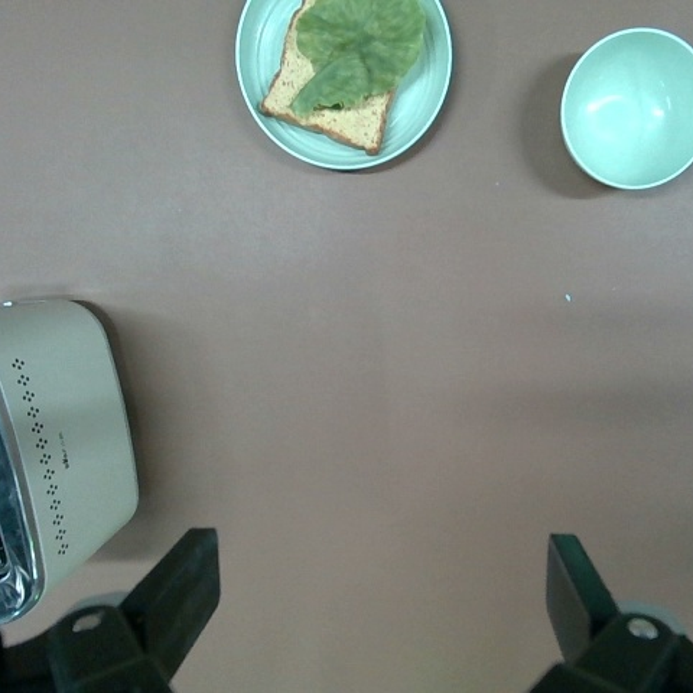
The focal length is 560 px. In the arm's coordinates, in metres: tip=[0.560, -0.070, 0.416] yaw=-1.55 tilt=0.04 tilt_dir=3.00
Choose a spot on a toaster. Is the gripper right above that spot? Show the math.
Toaster: at (44, 461)
Spot straight below the gripper: (412, 360)
Offset right in the image: about -0.298 m
Offset up in the image: about -0.058 m
Image right, in the arm's axes = (cos(yaw), sin(yaw)) = (cos(-1.55), sin(-1.55)) = (0.021, -1.000)
Image up, in the arm's axes = (-sin(yaw), cos(yaw)) = (1.000, 0.021)
Move = offset right * image right + offset up * image up = -0.298 * (0.021, -1.000) + (-0.058) * (1.000, 0.021) = (-0.064, 0.297) m
Goal = tip + move = (0.560, -0.070) + (-0.064, 0.297) = (0.496, 0.227) m
Length of the move = sqrt((-0.064)^2 + 0.297^2) = 0.304 m
Lined up (within 0.02 m)? 0.304 >= 0.02, so no
